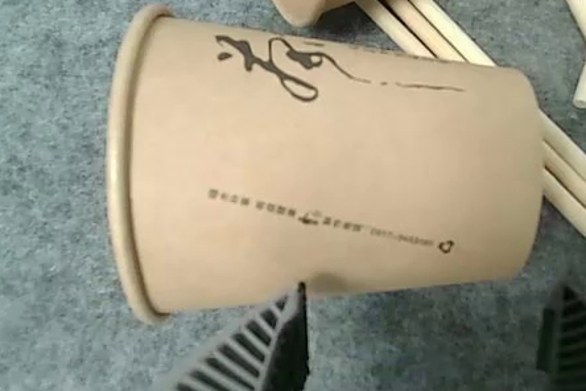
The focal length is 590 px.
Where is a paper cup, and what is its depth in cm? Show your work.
Position in the image: (276, 161)
Opposite edges: (108, 163), (541, 163)
Size in pixels = 541 - 108 = 433 px
True size: about 8.8 cm
Distance = focal length * true size / size in pixels = 590 * 8.8 / 433 = 12.0 cm
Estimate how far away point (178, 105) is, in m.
0.12
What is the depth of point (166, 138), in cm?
11.5
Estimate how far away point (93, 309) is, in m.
0.17
